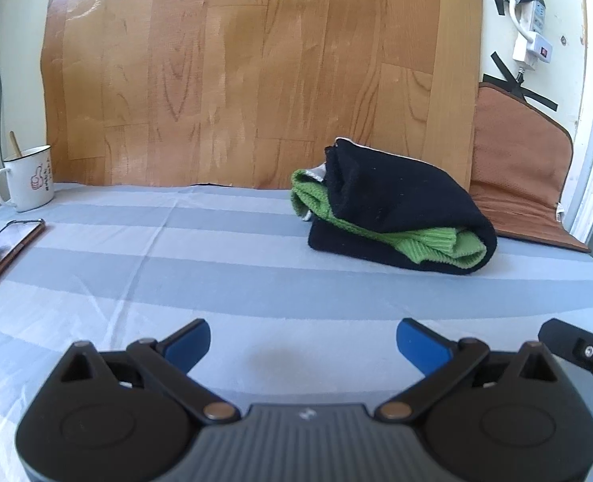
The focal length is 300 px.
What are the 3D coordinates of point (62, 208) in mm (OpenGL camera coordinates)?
(-335, 50, -328)

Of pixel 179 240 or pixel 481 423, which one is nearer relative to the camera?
pixel 481 423

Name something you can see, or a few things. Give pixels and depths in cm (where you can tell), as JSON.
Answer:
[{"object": "phone", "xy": [8, 249]}, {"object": "folded black garment", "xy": [400, 214], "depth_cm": 24.9}, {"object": "white mug", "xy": [26, 179]}, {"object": "brown padded mat", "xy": [519, 169], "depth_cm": 41.8}, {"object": "striped grey-blue sheet", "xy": [219, 249], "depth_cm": 27.3}, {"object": "wood-grain panel", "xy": [259, 82], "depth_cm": 39.6}]

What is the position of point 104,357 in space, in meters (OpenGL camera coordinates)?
(-0.064, -0.038, -0.079)

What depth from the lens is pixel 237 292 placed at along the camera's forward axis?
0.223 m

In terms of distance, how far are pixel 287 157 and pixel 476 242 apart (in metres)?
0.310

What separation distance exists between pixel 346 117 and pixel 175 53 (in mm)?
285

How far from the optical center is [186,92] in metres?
0.399

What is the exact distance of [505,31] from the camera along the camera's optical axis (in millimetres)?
325

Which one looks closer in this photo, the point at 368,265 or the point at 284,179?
the point at 368,265

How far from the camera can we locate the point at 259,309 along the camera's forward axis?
0.685 feet

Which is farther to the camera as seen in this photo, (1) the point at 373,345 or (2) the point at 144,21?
(2) the point at 144,21

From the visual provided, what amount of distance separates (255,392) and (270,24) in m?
0.442

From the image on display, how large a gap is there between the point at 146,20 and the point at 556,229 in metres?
0.792

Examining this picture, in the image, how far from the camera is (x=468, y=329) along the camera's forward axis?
0.201 m

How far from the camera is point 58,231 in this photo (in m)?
0.275

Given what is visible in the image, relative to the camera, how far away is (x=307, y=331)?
194 millimetres

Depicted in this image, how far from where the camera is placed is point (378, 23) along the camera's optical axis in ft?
1.127
